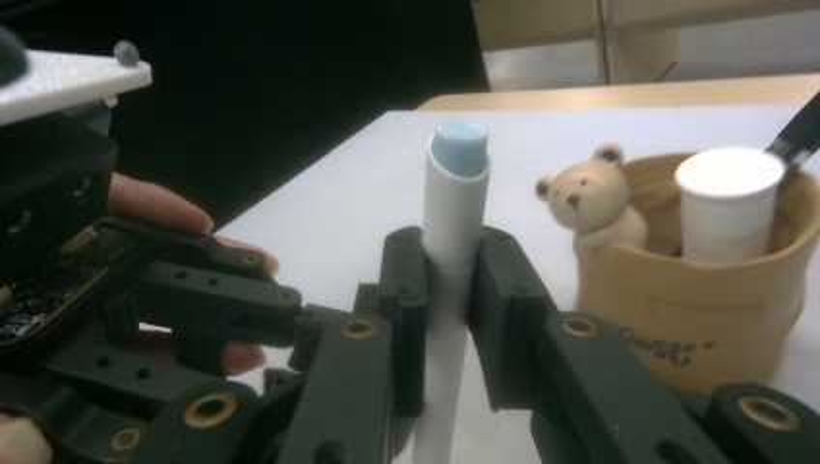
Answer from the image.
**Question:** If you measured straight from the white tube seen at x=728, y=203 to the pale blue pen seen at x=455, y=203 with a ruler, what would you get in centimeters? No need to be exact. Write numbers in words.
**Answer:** nine centimetres

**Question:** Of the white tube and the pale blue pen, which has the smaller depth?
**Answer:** the pale blue pen

